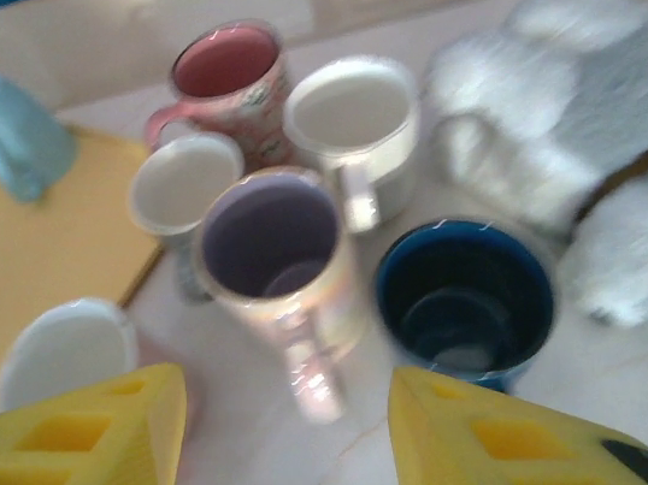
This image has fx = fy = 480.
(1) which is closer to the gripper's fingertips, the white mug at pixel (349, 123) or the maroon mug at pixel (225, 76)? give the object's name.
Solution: white mug
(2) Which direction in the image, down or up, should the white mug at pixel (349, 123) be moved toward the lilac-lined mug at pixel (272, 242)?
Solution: down
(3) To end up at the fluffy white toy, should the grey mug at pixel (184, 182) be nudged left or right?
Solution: right
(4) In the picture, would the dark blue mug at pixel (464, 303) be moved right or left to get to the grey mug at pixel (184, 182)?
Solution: left
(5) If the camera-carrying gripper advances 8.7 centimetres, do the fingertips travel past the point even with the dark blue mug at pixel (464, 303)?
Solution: No.
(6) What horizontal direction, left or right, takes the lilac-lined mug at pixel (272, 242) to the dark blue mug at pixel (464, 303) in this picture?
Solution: right
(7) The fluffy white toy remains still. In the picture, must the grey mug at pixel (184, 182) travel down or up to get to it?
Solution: up
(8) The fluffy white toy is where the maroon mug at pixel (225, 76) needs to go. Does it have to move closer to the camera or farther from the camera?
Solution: closer
